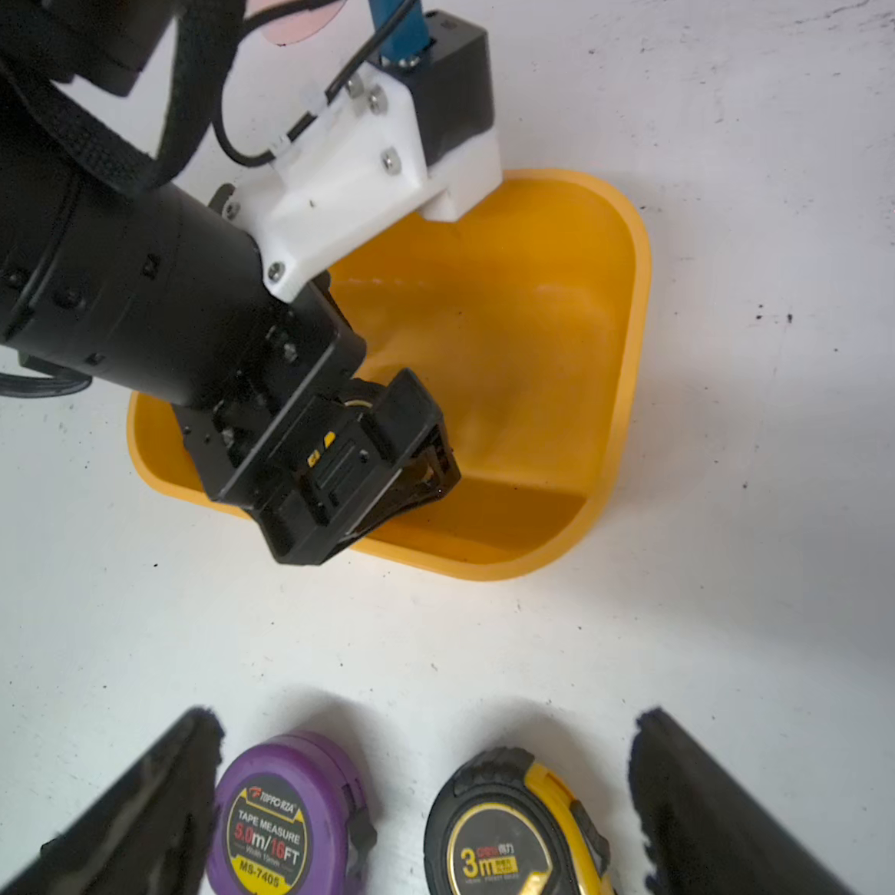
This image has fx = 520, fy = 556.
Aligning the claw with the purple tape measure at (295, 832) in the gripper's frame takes 50 millimeters to the left and 138 millimeters down.
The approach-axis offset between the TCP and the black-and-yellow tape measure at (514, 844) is 41 millimeters.
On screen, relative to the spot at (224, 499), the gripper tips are lower.
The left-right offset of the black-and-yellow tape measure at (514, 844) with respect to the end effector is 34 millimeters to the right.
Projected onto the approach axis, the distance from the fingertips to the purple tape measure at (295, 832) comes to 59 millimeters.
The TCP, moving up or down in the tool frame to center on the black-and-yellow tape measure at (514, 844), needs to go 109 millimeters down.
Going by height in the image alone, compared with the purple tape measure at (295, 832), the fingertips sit higher.
